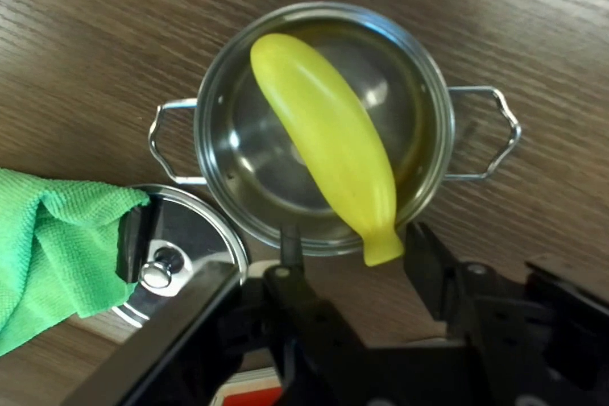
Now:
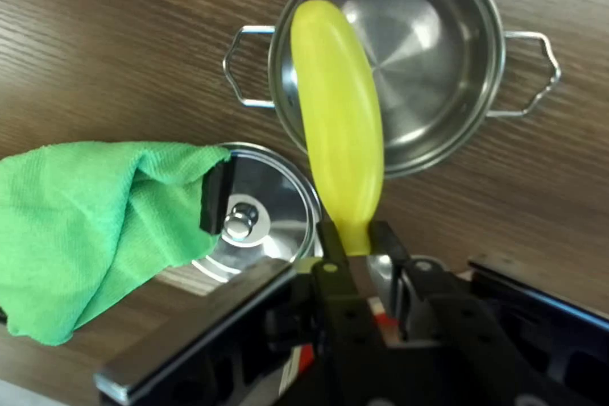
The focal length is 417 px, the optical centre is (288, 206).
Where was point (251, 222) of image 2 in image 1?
[170, 272]
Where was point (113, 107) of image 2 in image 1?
[25, 132]
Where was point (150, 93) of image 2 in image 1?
[66, 121]
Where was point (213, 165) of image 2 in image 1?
[128, 209]
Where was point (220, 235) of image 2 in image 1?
[139, 282]
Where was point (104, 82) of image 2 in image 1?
[15, 104]
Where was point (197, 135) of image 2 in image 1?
[117, 172]
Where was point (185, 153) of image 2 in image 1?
[97, 193]
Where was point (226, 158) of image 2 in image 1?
[144, 202]
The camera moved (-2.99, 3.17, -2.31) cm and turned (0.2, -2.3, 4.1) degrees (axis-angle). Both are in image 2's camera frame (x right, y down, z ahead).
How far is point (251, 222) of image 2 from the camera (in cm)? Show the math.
In image 1: (170, 272)
Lens distortion: small
Without the rotation = (170, 272) rotated by (-0.2, 2.3, -4.1) degrees = (193, 280)
Shift in x = 193 − 251 = -58 px
Pixels from centre = 193 − 288 = -95 px
Depth = (focal length × move right − pixels from centre × move ahead) ÷ shift = (417 × (-2.99) − (-95) × (-2.31)) ÷ (-58) = (-1246.83 − 219.45) ÷ (-58) = -1466.28 ÷ (-58) = 25.3 cm
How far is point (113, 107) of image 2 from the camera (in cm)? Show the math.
In image 1: (25, 132)
Lens distortion: small
Without the rotation = (25, 132) rotated by (-0.2, 2.3, -4.1) degrees = (44, 153)
Shift in x = 44 − 113 = -69 px
Pixels from centre = 44 − 288 = -244 px
Depth = (focal length × move right − pixels from centre × move ahead) ÷ shift = (417 × (-2.99) − (-244) × (-2.31)) ÷ (-69) = (-1246.83 − 563.64) ÷ (-69) = -1810.47 ÷ (-69) = 26.2 cm
